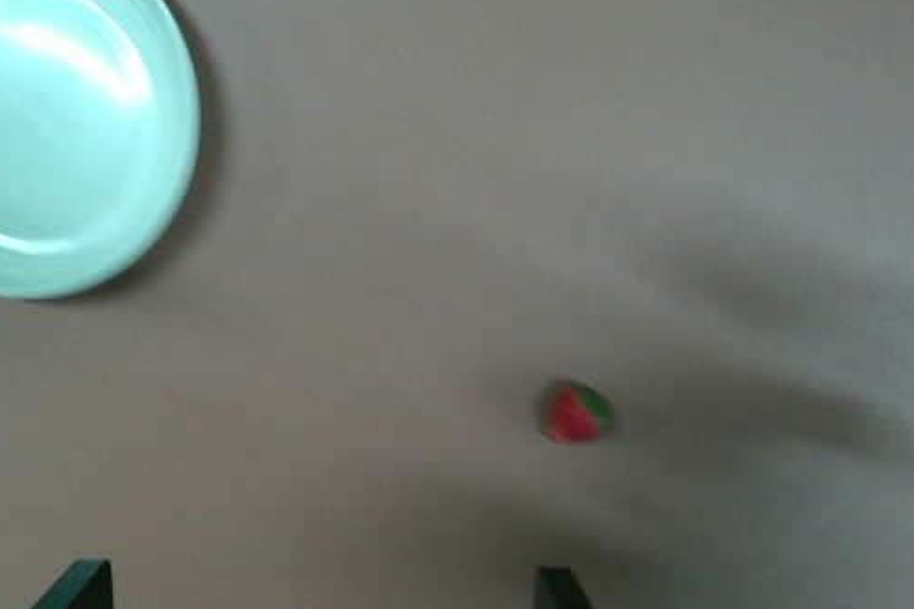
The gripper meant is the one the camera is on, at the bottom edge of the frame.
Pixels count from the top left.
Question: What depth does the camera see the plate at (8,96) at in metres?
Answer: 0.39 metres

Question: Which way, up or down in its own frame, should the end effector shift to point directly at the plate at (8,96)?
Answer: Up

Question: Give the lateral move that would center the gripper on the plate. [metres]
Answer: Left 0.19 metres

